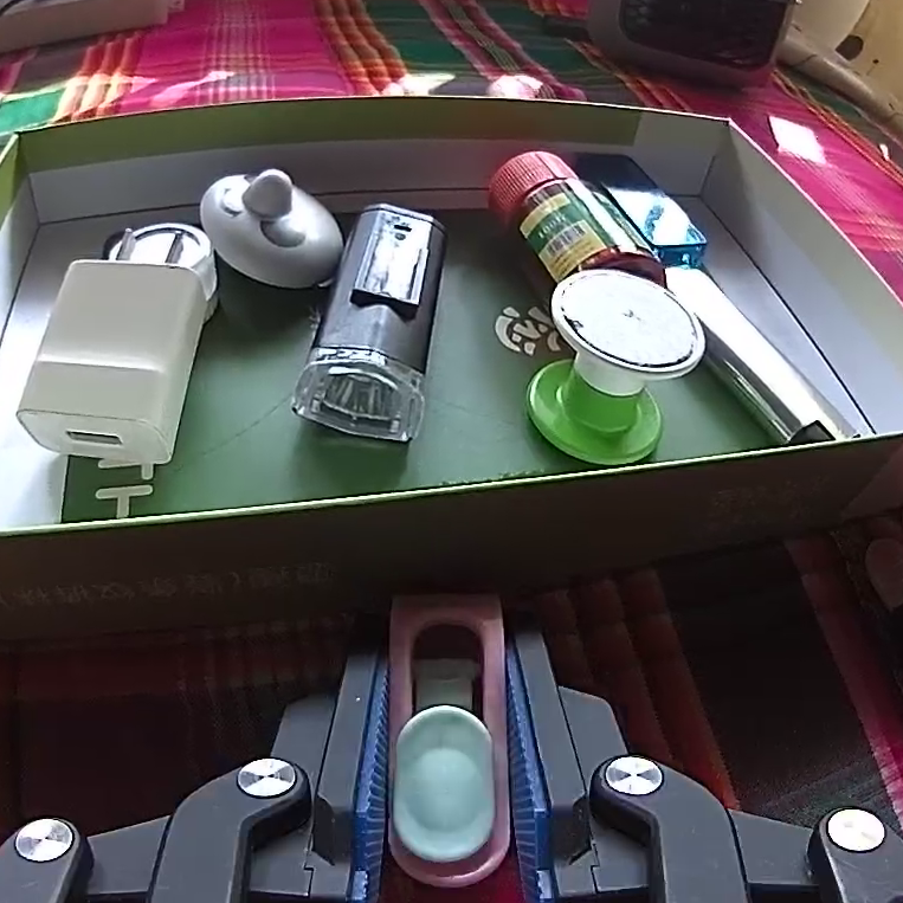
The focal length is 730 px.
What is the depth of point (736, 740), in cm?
12.7
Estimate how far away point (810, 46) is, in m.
0.433
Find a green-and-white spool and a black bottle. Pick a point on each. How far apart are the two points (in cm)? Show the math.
Green-and-white spool: pixel (613, 367), depth ≈ 14.2 cm
Black bottle: pixel (376, 320), depth ≈ 15.5 cm
Difference in the image plane ≈ 4.9 cm
Depth difference = 15.5 - 14.2 = 1.3 cm
Total distance = √(difference in the image plane² + depth difference²) = √(4.9² + 1.3²) = 5.1 cm
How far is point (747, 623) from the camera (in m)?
0.144
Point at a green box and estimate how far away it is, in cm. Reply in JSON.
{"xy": [323, 580], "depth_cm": 12.3}
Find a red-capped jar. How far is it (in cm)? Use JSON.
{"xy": [560, 219], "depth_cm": 17.9}
